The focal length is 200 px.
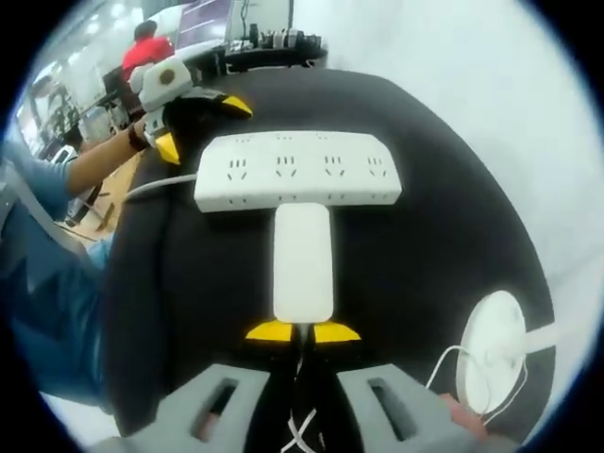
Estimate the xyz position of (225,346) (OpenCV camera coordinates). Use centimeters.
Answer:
(-5.8, 8.8, 12.1)

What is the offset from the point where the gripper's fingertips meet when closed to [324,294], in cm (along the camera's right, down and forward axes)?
(0.0, -2.0, -2.5)

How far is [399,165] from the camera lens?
240 mm

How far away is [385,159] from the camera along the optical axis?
193 millimetres

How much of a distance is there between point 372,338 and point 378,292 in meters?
0.039

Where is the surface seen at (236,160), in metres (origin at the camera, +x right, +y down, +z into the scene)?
(-0.064, -0.065, 0.177)

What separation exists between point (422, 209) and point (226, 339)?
23.3 cm

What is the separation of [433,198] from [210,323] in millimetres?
273

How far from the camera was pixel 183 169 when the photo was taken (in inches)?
8.39

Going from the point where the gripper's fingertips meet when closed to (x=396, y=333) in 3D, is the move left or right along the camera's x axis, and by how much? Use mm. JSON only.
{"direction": "right", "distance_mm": 63}

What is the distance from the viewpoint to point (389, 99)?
1.294ft

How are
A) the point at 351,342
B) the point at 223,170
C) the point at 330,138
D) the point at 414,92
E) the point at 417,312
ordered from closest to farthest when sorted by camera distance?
the point at 351,342 → the point at 417,312 → the point at 223,170 → the point at 330,138 → the point at 414,92

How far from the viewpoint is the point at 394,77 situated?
19.67 inches

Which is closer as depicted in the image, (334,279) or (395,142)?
(334,279)

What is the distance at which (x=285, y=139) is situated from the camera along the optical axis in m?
0.196

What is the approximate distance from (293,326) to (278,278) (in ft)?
0.091

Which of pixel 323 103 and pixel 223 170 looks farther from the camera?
pixel 323 103

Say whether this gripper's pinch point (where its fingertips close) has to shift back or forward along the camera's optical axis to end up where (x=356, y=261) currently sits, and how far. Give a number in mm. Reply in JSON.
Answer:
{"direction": "forward", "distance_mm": 36}

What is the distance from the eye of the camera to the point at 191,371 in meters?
0.106

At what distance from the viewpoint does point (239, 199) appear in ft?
0.565

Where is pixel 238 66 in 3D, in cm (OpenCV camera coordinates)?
(-40.0, -99.5, 88.0)

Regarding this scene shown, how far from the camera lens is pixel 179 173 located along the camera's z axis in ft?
0.687

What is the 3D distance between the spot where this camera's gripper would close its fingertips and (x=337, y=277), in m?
0.036

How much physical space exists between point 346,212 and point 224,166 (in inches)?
4.97

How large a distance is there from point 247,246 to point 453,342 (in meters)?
0.211

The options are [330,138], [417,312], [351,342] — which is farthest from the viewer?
[330,138]

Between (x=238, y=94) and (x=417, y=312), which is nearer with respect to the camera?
(x=417, y=312)
